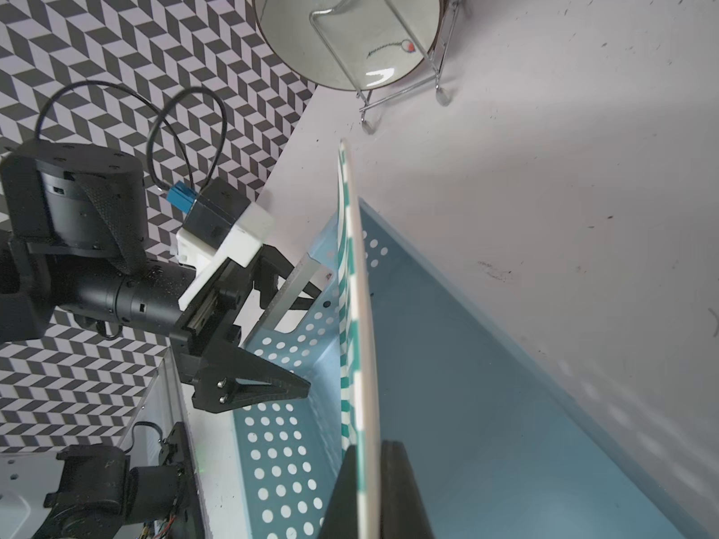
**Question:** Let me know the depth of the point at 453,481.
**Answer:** About 20.8 centimeters from the camera.

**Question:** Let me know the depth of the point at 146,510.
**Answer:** About 34.3 centimeters from the camera.

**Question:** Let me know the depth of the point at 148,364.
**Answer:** About 64.4 centimeters from the camera.

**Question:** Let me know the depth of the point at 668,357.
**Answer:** About 16.9 centimeters from the camera.

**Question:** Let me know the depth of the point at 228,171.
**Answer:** About 60.3 centimeters from the camera.

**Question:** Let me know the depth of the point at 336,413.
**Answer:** About 28.2 centimeters from the camera.

